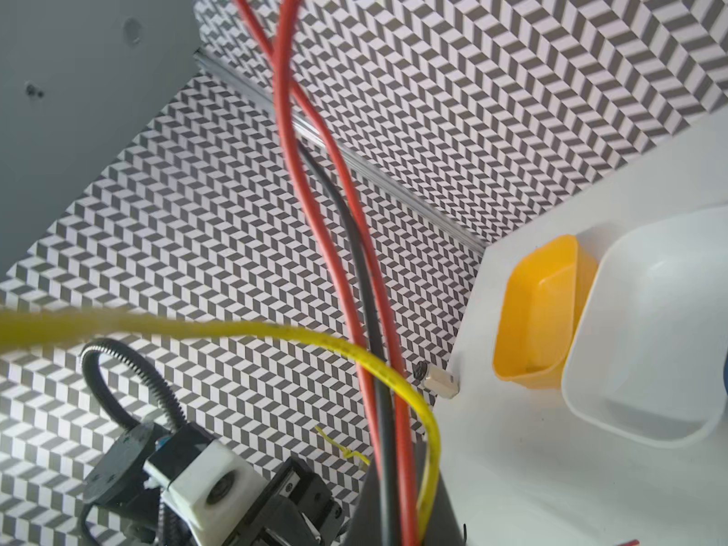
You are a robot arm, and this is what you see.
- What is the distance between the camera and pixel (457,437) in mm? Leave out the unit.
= 671
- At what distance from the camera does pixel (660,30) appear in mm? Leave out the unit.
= 399
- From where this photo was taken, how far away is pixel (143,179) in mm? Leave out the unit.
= 795
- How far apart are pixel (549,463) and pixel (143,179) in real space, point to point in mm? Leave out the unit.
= 1005
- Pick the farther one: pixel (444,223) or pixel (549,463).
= pixel (444,223)
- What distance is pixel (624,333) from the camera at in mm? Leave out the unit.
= 378
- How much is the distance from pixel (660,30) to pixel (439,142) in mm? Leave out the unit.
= 414
